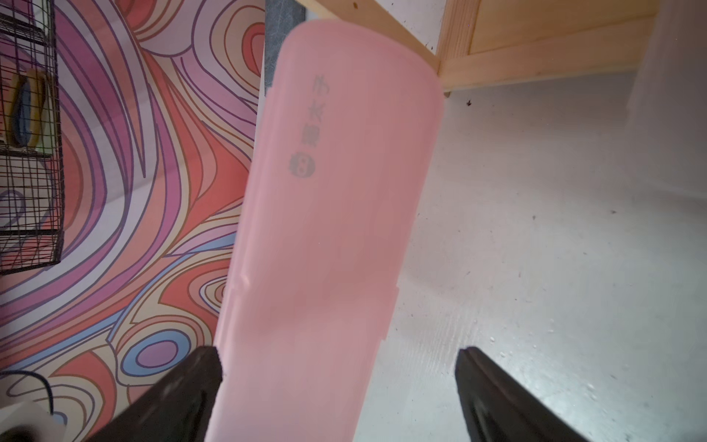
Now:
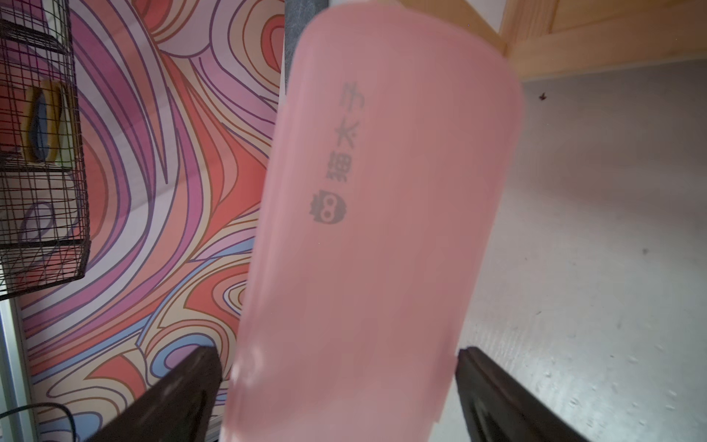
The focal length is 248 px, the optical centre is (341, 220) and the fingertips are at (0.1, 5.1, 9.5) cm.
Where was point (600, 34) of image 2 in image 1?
[499, 57]
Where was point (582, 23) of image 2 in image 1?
[489, 48]
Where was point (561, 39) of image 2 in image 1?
[475, 59]
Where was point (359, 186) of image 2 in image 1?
[325, 150]
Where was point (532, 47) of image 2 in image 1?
[457, 64]
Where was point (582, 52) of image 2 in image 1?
[488, 70]
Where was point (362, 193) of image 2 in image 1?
[328, 156]
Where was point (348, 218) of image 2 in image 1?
[317, 173]
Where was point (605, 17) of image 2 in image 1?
[503, 45]
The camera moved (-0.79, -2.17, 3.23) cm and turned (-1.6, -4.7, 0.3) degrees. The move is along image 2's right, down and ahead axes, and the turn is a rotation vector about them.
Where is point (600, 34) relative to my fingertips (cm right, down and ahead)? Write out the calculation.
In image 1: (499, 57)
Lens distortion: small
With the camera's turn undone = (499, 57) rotated by (1.6, 4.7, -0.3) degrees = (532, 36)
Disparity in x = 532 - 600 = -68 px
Pixels from centre = 532 - 341 = 191 px
Depth = (focal length · move right - pixels from centre · move ahead) / disparity = (248 · (-0.79) - 191 · 3.23) / (-68) = (-195.92 - 616.93) / (-68) = -812.85 / (-68) = 12.0 cm
Right of the camera ≈ 12.6 cm
Down from the camera ≈ -8.4 cm
From the fingertips = (right, down, depth) - fingertips = (12.6, -8.4, 12.0) - (0.1, 5.1, 9.5) = (12.5, -13.5, 2.5) cm
Between the fingers? no
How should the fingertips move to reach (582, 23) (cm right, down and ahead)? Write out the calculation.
In image 1: (489, 48)
Lens distortion: small
With the camera's turn undone = (489, 48) rotated by (1.6, 4.7, -0.3) degrees = (521, 27)
Disparity in x = 521 - 582 = -61 px
Pixels from centre = 521 - 341 = 180 px
Depth = (focal length · move right - pixels from centre · move ahead) / disparity = (248 · (-0.79) - 180 · 3.23) / (-61) = (-195.92 - 581.4) / (-61) = -777.32 / (-61) = 12.7 cm
Right of the camera ≈ 12.4 cm
Down from the camera ≈ -9.5 cm
From the fingertips = (right, down, depth) - fingertips = (12.4, -9.5, 12.7) - (0.1, 5.1, 9.5) = (12.3, -14.6, 3.2) cm
Between the fingers? no
